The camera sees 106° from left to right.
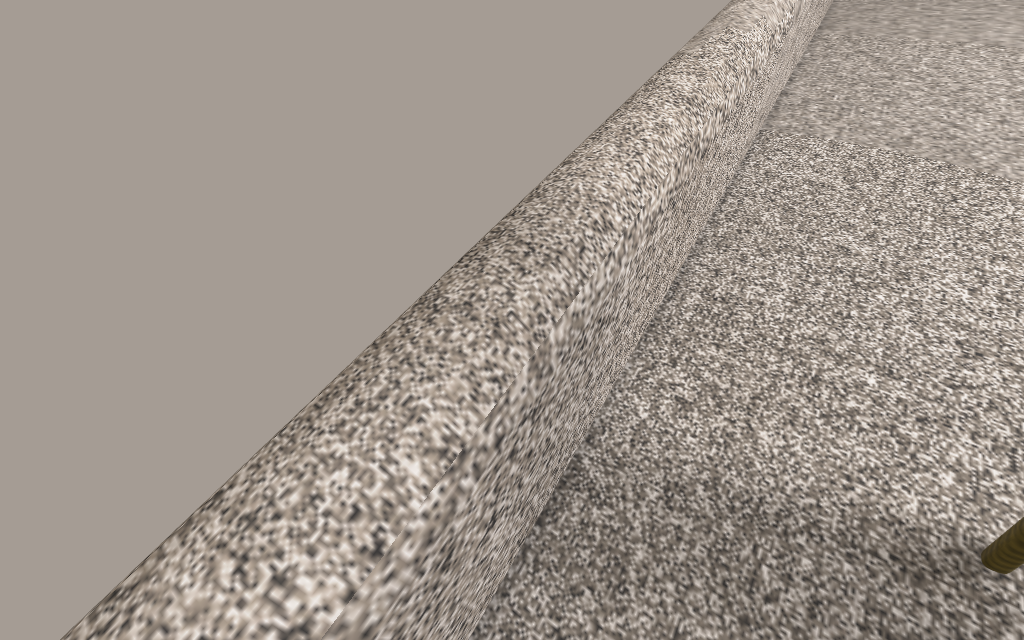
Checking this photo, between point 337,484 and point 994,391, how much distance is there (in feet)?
3.780

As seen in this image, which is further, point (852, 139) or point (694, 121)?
point (852, 139)

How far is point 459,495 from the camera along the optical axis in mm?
316

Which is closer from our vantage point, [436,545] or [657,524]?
[436,545]

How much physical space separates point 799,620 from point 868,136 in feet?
5.193

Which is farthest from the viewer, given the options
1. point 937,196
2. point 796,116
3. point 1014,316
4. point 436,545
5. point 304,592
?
point 796,116

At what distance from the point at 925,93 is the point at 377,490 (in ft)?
7.676

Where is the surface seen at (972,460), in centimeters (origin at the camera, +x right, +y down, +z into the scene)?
(79.9, 24.4, 67.5)

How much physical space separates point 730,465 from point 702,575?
0.197 m

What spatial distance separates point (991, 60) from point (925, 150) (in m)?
0.925

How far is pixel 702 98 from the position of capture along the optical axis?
62.0 centimetres

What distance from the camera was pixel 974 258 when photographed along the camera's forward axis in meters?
0.962

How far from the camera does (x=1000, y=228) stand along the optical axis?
101.7 cm

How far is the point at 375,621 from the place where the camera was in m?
0.272

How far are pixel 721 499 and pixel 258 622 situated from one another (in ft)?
2.288

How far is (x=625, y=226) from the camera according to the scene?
0.462 m

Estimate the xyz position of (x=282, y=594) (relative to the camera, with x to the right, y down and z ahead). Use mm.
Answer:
(-138, 165, 234)

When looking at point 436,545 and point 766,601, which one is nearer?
point 436,545

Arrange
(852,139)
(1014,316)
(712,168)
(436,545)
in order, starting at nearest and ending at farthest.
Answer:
(436,545) → (712,168) → (1014,316) → (852,139)

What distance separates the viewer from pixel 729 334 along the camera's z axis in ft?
2.943

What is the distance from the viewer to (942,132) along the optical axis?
133.2 centimetres

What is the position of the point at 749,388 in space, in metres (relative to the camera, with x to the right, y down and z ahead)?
(0.492, 0.142, 0.806)

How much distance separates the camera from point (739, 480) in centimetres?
69.5
